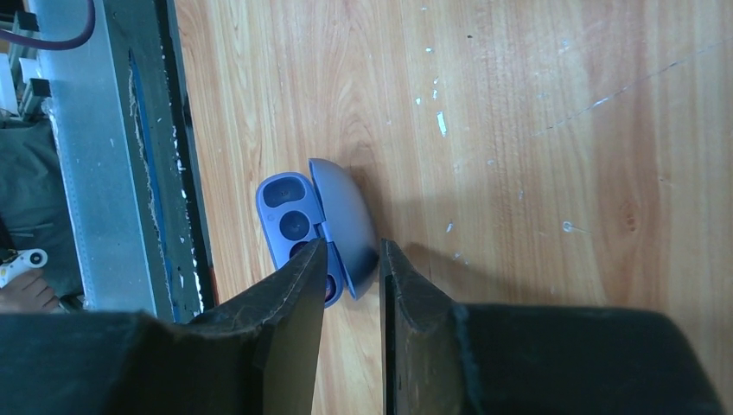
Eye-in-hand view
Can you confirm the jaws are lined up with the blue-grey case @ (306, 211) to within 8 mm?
no
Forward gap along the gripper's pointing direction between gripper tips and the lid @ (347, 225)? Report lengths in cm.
around 0.6 cm
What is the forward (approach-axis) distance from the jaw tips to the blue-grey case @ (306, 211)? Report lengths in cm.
around 1.8 cm
